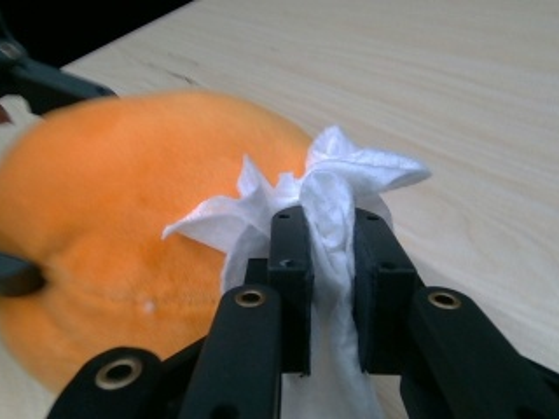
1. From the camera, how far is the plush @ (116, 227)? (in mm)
It's 118 mm away.
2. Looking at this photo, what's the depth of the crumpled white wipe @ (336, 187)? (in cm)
Around 9.5 cm.
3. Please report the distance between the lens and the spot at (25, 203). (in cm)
The camera is 11.9 cm from the spot at (25, 203).
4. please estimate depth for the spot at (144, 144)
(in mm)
The spot at (144, 144) sits about 122 mm away.
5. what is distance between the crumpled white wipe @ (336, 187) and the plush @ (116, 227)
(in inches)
The distance is about 2.7 in.
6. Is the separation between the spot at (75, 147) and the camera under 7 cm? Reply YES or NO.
NO
